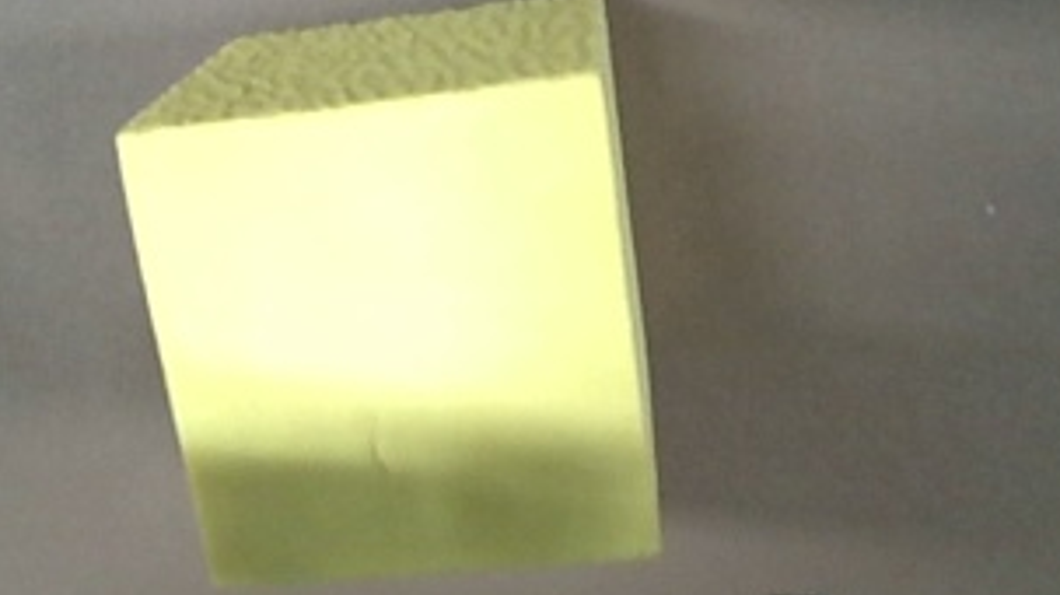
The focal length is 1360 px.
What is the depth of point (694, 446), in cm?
23.1
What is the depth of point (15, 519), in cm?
25.0
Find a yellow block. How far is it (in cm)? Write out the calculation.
Location: (383, 204)
Edge pixels: (157, 326), (629, 271)
Span in the image = sqrt((629 - 157)^2 + (326 - 271)^2) = 475 px
Real span: about 5.9 cm
Distance = focal length * real span / span in the image = 1360 * 5.9 / 475 = 16.9 cm
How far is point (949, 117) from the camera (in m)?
0.211
